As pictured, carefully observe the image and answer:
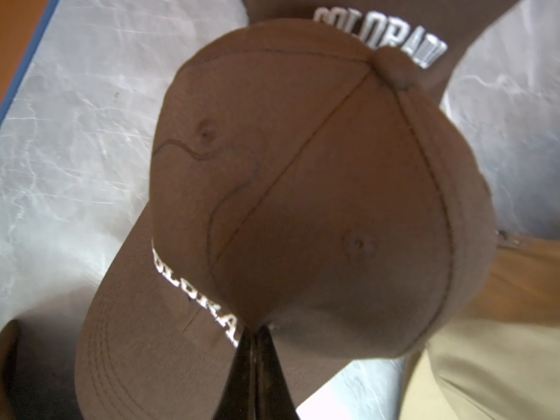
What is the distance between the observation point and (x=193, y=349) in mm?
123

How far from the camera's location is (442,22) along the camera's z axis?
5.20 inches

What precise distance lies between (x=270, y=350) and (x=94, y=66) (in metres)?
0.25

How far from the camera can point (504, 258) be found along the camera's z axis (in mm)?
191

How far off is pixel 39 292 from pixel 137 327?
15.0 cm

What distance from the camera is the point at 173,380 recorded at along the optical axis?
0.12m

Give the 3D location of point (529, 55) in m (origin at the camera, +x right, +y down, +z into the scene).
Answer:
(0.207, -0.122, 0.217)

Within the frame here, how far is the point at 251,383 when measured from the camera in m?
0.07

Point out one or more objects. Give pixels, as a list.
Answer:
- brown cap (310, 181)

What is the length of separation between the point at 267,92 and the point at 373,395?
0.26 metres

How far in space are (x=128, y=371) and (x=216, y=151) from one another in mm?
132

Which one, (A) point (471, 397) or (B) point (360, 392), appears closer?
(A) point (471, 397)

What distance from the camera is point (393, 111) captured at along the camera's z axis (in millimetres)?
80

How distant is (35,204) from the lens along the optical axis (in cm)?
19.0

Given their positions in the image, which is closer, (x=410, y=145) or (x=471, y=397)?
(x=410, y=145)

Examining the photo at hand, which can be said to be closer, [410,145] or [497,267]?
[410,145]

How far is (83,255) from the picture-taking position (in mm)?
196

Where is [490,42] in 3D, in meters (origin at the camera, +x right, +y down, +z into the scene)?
(0.175, -0.132, 0.213)
